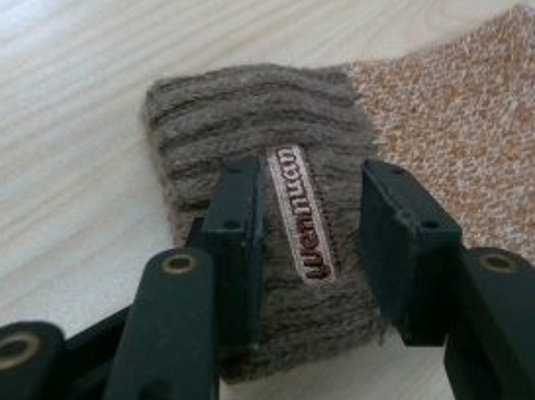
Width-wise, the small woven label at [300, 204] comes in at 11 mm.
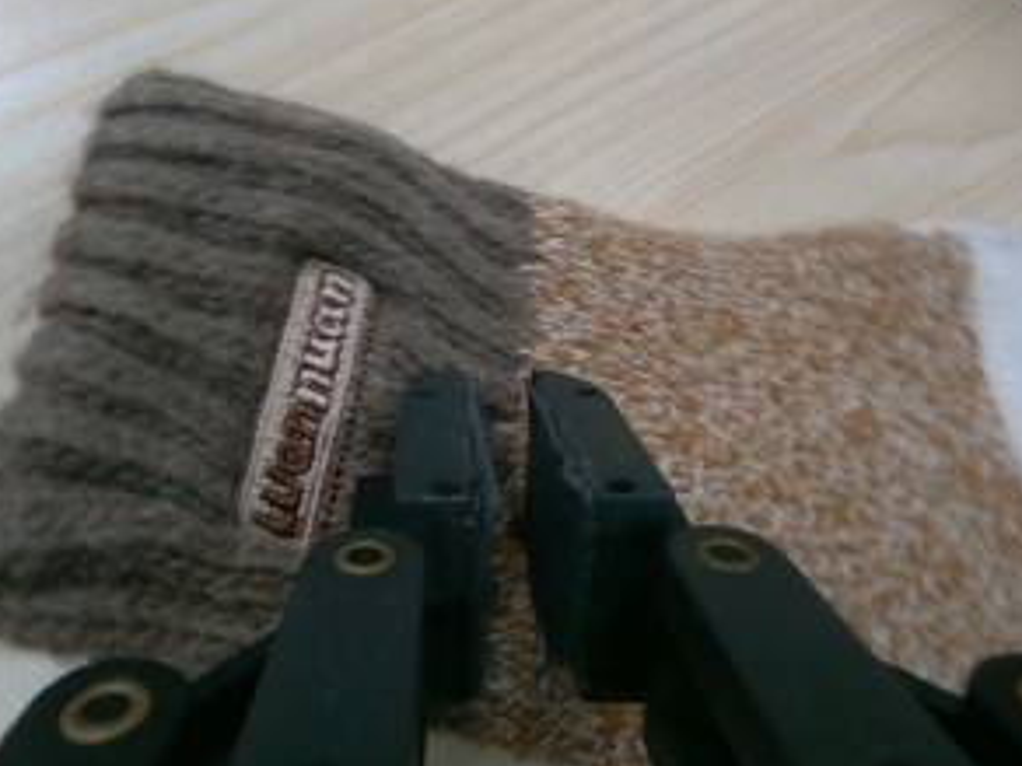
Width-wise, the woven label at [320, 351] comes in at 13 mm.
